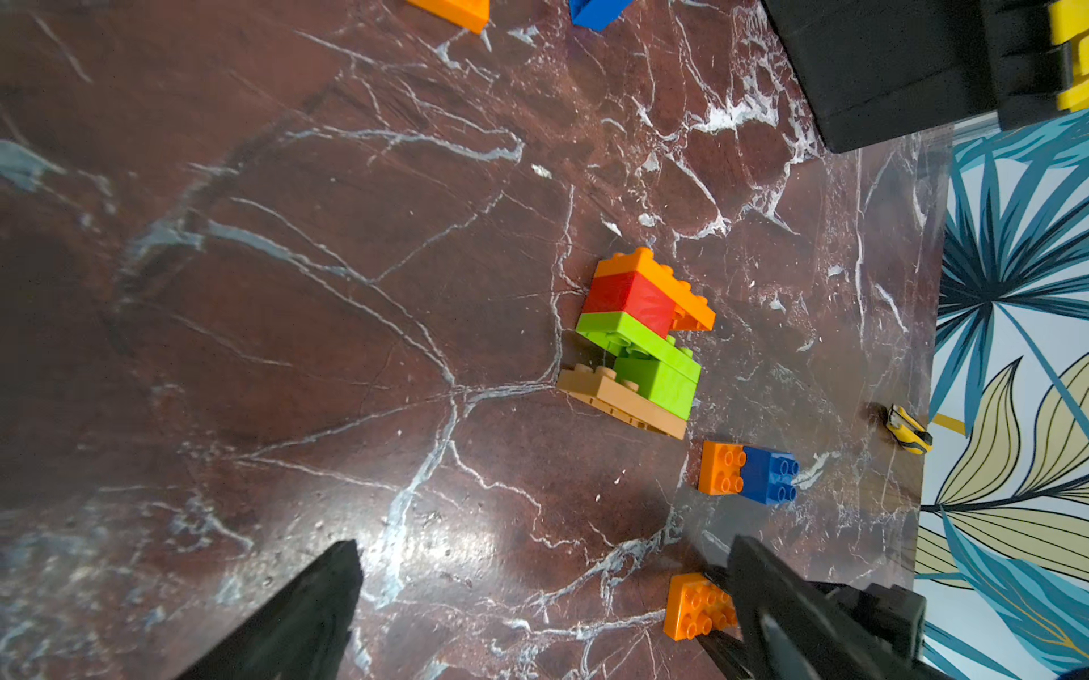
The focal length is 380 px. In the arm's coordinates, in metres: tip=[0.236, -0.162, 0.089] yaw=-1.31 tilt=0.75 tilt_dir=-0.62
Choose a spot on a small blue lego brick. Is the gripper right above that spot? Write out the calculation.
Small blue lego brick: at (769, 471)
Going straight down, the gripper lands at: (435, 467)
Gap right in the picture ≈ 0.211 m
Gap up in the picture ≈ -0.035 m
Picture right, in the arm's axes = (cos(yaw), sin(yaw)) = (cos(-1.31), sin(-1.31)) = (0.258, -0.966)
Picture up, in the arm's axes = (-sin(yaw), cos(yaw)) = (0.966, 0.258)
Move = gap right * picture right + gap up * picture up = 0.211 * (0.258, -0.966) + (-0.035) * (0.966, 0.258) = (0.021, -0.213) m
New position = tip + move = (0.236, -0.162) + (0.021, -0.213) = (0.257, -0.375) m
Distance to move = sqrt(0.021^2 + (-0.213)^2) = 0.214 m
Lined up (within 0.02 m)? 0.214 >= 0.02, so no
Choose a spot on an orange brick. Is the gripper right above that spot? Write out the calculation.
Orange brick: at (701, 607)
Going straight down, the gripper lands at: (435, 467)
Gap right in the picture ≈ 0.166 m
Gap up in the picture ≈ -0.114 m
Picture right, in the arm's axes = (cos(yaw), sin(yaw)) = (cos(-1.31), sin(-1.31)) = (0.258, -0.966)
Picture up, in the arm's axes = (-sin(yaw), cos(yaw)) = (0.966, 0.258)
Move = gap right * picture right + gap up * picture up = 0.166 * (0.258, -0.966) + (-0.114) * (0.966, 0.258) = (-0.067, -0.190) m
New position = tip + move = (0.236, -0.162) + (-0.067, -0.190) = (0.169, -0.352) m
Distance to move = sqrt((-0.067)^2 + (-0.190)^2) = 0.201 m
Lined up (within 0.02 m)? 0.201 >= 0.02, so no
